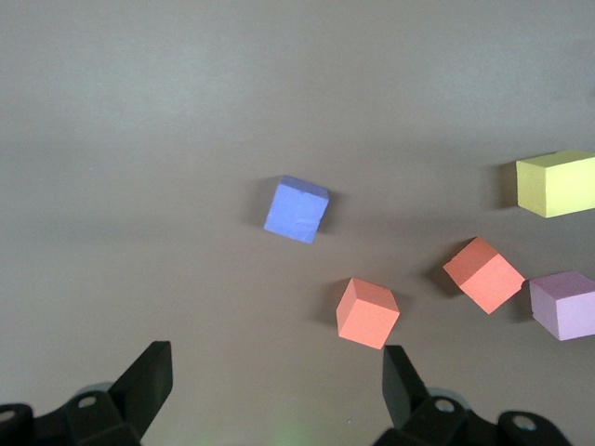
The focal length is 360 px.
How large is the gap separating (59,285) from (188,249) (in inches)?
7.96

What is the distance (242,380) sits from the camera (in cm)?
56.3

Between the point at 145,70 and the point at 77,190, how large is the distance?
18.4 centimetres

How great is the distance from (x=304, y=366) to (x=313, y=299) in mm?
117

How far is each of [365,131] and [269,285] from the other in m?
0.246

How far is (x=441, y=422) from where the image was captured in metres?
0.098

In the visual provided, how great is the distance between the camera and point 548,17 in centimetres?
40.3

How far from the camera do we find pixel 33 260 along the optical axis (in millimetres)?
506

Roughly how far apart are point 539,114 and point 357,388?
459 mm

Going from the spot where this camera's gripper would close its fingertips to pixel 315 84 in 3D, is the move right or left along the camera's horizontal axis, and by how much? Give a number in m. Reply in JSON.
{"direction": "right", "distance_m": 0.028}

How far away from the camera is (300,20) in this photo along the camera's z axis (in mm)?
408

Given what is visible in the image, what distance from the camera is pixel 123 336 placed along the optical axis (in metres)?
0.542

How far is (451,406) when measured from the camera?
4.10 inches

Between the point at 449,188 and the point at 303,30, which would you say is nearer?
the point at 303,30

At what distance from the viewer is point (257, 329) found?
1.750 feet

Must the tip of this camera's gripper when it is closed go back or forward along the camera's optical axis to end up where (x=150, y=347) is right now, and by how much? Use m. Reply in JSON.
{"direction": "back", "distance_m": 0.021}

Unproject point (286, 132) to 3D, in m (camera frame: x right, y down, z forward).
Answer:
(-0.017, -0.117, 0.447)

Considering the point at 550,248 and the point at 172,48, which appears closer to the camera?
the point at 172,48

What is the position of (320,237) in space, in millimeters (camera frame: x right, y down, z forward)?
(27, 14, 488)

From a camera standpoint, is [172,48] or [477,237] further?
[477,237]

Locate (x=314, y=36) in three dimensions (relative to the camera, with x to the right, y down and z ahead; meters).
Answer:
(0.016, -0.220, 0.413)

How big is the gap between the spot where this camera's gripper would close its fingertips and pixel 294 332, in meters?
0.381

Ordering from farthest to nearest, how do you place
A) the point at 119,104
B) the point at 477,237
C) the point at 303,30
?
the point at 477,237 > the point at 119,104 > the point at 303,30

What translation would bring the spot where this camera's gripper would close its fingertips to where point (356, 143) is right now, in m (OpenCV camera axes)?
(0.080, -0.166, 0.285)

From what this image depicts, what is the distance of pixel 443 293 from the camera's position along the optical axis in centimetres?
51.0

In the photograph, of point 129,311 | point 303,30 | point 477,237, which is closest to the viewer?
point 303,30

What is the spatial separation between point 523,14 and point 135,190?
512mm
